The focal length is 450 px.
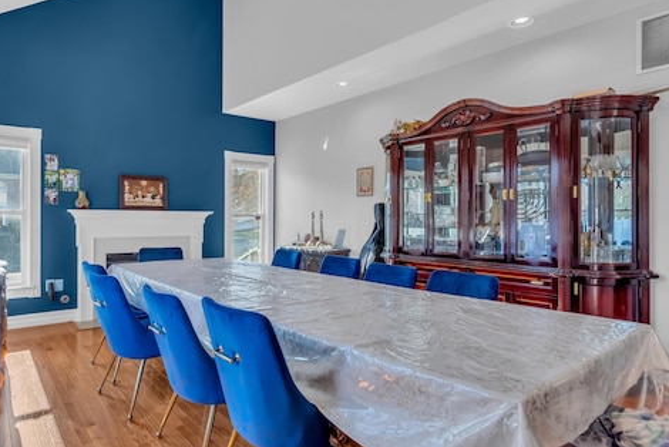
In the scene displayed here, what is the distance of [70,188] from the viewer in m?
4.75

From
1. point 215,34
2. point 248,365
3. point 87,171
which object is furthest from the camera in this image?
point 215,34

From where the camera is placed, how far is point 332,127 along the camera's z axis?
221 inches

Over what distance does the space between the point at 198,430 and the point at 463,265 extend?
2.31 m

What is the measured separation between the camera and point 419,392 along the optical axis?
1.23 meters

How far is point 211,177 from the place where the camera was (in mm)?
5878

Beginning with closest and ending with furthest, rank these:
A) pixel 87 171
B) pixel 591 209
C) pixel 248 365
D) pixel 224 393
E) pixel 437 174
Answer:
1. pixel 248 365
2. pixel 224 393
3. pixel 591 209
4. pixel 437 174
5. pixel 87 171

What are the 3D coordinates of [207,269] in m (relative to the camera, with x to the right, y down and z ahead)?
(-0.97, 0.35, 3.37)

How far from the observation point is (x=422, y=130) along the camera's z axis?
406cm

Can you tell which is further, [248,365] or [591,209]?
[591,209]

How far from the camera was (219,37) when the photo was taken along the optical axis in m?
5.85

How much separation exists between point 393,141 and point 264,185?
2.74m

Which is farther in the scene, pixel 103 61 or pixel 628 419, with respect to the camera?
pixel 103 61

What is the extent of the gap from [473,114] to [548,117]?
590 millimetres

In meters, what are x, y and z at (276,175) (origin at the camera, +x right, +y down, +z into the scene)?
(-0.85, -0.69, 6.51)

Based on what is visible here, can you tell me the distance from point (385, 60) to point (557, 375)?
339cm

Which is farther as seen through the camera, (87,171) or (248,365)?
(87,171)

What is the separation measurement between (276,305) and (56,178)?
12.5 feet

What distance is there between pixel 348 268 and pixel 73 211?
3.18 metres

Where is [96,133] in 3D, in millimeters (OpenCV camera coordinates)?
(-2689, -1018, 4910)

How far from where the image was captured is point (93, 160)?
4894 millimetres

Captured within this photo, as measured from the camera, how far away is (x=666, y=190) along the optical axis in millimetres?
3112

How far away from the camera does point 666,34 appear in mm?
3069
